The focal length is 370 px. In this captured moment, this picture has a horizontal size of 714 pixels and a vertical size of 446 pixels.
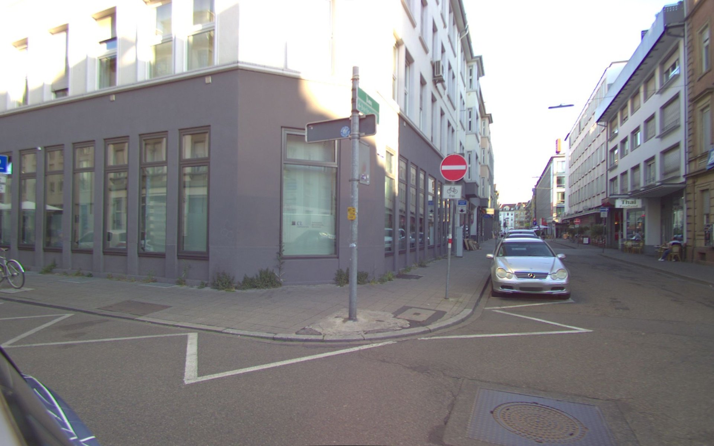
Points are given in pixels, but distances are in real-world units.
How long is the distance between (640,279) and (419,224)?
25.9 feet

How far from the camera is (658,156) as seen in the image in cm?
2388

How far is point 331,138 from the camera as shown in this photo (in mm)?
6625

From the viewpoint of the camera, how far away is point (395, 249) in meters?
11.6

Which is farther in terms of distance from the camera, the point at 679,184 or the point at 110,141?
the point at 679,184

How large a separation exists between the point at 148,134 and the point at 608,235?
134 feet

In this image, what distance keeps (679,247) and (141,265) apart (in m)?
24.9

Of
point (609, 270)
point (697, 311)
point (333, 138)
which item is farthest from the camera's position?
point (609, 270)

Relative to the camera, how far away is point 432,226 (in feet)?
58.2

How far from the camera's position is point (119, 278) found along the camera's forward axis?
1005 centimetres

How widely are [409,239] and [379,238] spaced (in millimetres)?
3260

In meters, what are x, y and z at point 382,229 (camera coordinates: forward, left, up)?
(10.43, -0.88, -0.20)

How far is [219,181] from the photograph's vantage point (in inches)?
346

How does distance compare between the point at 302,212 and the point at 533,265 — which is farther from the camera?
the point at 302,212

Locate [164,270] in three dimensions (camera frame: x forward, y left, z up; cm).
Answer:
(943, 476, -121)

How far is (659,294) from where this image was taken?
935cm

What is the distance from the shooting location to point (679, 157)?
21174 mm

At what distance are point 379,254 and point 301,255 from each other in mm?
2164

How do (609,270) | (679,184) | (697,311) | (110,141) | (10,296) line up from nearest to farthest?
1. (697,311)
2. (10,296)
3. (110,141)
4. (609,270)
5. (679,184)

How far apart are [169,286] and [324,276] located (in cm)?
379

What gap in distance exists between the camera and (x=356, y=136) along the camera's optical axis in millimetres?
6196

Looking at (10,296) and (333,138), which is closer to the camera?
(333,138)

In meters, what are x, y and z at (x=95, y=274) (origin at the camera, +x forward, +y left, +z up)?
(10.58, 7.29, -1.45)
